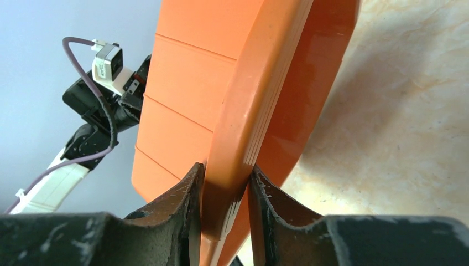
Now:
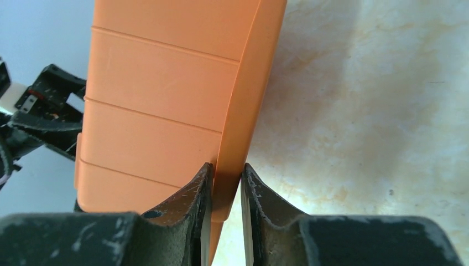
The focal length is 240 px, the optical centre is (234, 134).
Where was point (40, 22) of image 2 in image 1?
[150, 16]
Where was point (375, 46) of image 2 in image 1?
out of view
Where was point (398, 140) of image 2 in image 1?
out of view
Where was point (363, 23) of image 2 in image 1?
out of view
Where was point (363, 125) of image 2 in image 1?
out of view
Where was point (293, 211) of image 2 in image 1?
on the gripper
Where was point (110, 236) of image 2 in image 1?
on the gripper
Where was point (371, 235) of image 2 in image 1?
on the gripper
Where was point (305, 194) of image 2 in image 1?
hidden
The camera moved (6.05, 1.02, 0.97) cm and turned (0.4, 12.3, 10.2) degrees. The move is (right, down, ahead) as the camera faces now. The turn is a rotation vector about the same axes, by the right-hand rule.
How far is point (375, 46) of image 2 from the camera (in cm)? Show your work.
Same point in image 1: out of view, so can't triangulate
Depth by eye ≈ 30.1 cm
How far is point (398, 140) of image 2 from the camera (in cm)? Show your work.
Same point in image 1: out of view, so can't triangulate
Depth by eye ≈ 27.2 cm
